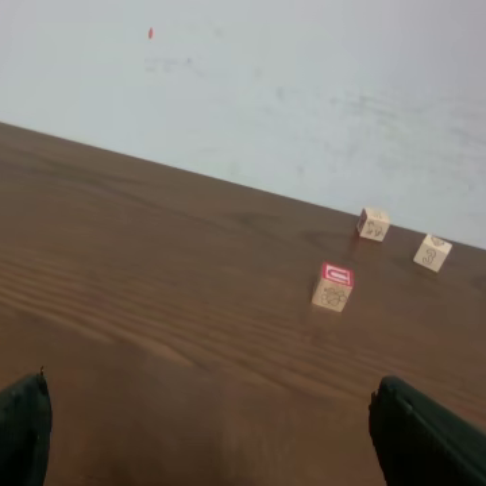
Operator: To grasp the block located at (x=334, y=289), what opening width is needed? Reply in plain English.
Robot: To fit around the block located at (x=334, y=289), the fingers should spread 3.1 cm.
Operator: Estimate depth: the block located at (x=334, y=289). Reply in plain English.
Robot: Looking through the camera, the block located at (x=334, y=289) is about 40.5 cm away.
